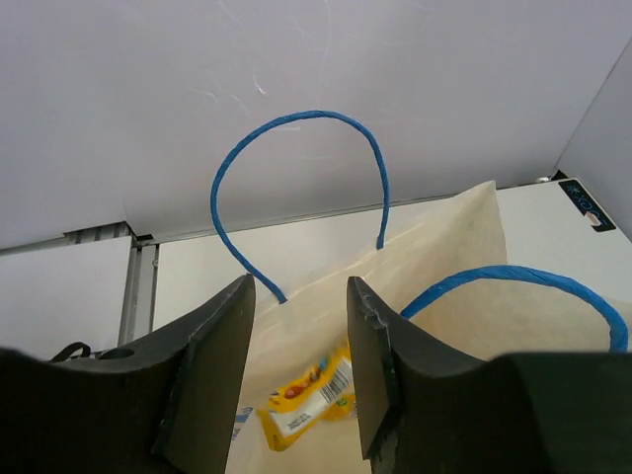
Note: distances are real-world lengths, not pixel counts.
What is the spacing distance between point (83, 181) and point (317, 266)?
0.349 meters

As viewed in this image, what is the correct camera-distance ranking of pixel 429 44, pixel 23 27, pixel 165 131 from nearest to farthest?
pixel 23 27
pixel 429 44
pixel 165 131

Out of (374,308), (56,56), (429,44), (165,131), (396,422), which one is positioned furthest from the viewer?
(165,131)

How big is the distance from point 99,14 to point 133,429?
0.454 m

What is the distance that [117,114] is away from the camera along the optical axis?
1.533ft

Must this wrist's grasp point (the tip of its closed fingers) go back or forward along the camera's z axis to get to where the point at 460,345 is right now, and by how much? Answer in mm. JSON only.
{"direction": "forward", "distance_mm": 197}

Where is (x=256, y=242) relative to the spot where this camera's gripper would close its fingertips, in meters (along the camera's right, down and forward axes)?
(-0.086, -0.017, 0.446)

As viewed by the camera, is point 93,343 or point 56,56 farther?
point 93,343

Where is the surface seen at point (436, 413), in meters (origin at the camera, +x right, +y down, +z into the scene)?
(0.016, 0.023, 0.052)

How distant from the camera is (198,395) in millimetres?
80

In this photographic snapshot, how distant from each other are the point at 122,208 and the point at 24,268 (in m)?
0.171

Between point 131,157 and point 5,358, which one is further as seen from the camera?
point 131,157

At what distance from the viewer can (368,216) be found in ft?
2.030

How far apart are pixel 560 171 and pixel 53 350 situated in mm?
847

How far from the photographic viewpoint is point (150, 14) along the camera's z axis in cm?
39.0

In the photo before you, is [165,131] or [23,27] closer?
[23,27]

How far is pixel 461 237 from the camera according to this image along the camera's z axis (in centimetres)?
28.7

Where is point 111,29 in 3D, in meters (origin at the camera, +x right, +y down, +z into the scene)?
(-0.211, -0.220, 0.394)

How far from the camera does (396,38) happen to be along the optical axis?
455 mm

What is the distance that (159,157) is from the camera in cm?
52.7

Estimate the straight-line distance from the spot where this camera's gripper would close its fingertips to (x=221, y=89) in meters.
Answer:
0.392

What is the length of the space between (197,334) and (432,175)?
618 mm

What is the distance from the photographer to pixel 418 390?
5.0 centimetres

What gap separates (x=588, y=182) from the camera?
0.632 m

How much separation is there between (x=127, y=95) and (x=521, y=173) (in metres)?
0.637

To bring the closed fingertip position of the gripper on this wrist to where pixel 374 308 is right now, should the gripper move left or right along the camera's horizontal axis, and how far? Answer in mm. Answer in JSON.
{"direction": "right", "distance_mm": 23}

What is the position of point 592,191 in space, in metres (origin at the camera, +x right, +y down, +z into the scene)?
(0.452, -0.085, 0.625)
